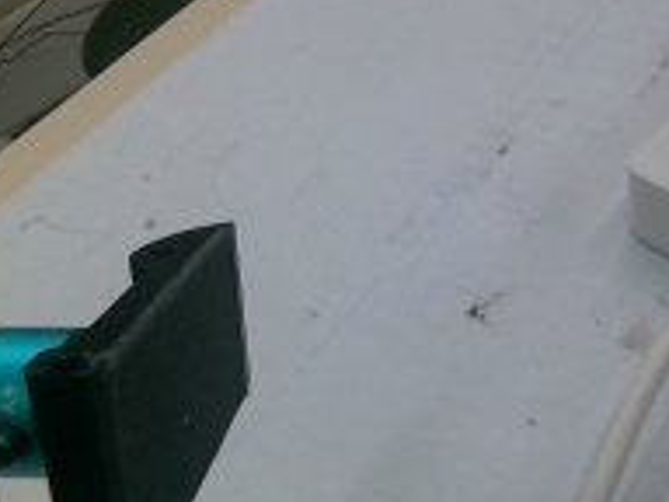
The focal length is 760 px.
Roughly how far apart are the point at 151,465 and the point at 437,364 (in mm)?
161

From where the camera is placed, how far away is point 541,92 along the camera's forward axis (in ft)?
0.980

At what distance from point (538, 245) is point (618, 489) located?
0.089 metres

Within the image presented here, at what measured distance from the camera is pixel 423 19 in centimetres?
36.5

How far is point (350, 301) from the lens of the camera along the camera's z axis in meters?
0.262

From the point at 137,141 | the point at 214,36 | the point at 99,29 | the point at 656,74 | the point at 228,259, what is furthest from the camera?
the point at 99,29

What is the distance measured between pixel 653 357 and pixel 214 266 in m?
0.139

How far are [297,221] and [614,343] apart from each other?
0.134m

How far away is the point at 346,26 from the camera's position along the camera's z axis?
0.384 meters

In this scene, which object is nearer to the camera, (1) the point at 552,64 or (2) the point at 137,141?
(1) the point at 552,64

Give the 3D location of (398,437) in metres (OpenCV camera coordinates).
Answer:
(0.019, 0.054, 0.220)

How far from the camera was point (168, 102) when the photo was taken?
1.289ft

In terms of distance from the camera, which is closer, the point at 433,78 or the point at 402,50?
the point at 433,78

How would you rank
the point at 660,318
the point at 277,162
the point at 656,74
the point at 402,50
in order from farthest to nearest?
1. the point at 402,50
2. the point at 277,162
3. the point at 656,74
4. the point at 660,318

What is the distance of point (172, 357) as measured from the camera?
8.5 cm

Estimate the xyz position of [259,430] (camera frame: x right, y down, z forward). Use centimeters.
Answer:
(-2.2, 5.6, 24.0)

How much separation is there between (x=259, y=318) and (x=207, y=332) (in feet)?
0.580

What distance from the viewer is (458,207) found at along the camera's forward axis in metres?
0.273

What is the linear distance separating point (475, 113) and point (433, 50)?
5.5 cm

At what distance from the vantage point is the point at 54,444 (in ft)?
0.243

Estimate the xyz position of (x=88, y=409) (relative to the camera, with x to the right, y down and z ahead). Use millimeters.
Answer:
(-22, 14, 72)

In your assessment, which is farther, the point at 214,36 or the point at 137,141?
the point at 214,36

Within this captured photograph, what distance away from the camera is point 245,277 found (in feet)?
0.947
